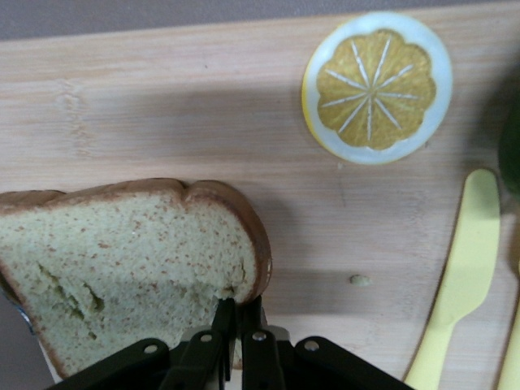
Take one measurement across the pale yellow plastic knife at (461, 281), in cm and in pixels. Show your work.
Real size: about 2.3 cm
Edge pixels: (442, 276), (488, 290)
Size in pixels = sqrt((488 - 442)^2 + (290 - 276)^2) = 48 px
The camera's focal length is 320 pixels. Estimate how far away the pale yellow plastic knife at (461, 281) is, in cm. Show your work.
Depth = focal length * real size / size in pixels = 320 * 2.3 / 48 = 15.3 cm
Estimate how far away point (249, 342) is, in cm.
11.3
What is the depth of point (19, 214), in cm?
14.7
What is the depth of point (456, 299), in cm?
15.7
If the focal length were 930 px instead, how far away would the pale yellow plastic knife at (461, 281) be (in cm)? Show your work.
Depth = focal length * real size / size in pixels = 930 * 2.3 / 48 = 44.6 cm
